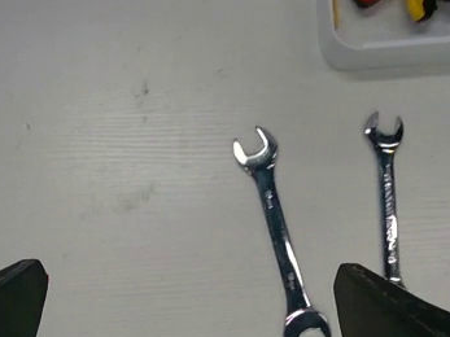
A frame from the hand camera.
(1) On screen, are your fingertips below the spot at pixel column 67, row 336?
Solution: no
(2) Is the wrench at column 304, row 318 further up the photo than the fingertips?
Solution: no
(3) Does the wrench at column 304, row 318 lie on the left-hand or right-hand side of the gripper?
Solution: right
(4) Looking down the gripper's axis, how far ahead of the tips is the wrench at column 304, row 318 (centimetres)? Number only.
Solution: 9.5
